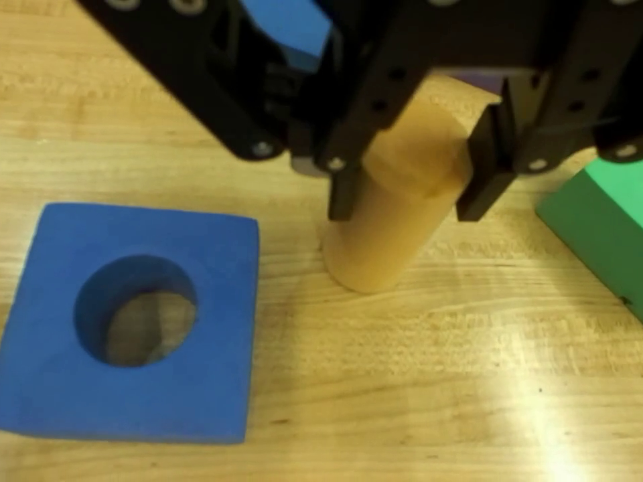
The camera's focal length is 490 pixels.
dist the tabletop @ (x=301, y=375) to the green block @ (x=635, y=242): 5.9 inches
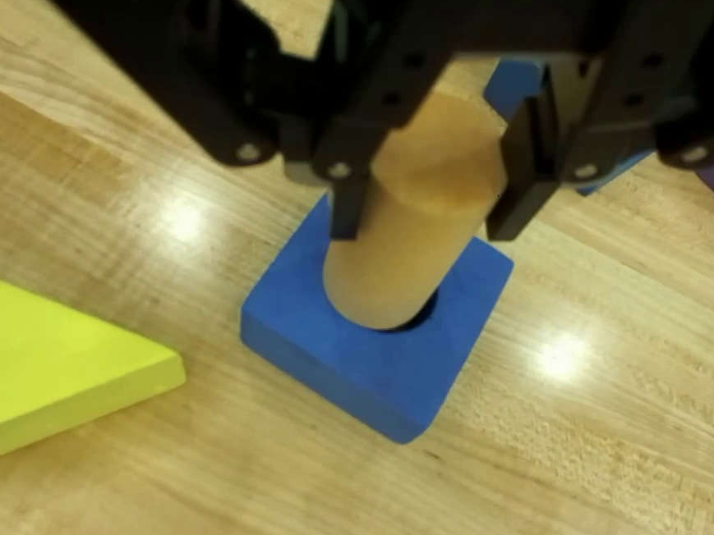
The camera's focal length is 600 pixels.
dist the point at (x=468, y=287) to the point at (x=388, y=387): 1.9 inches
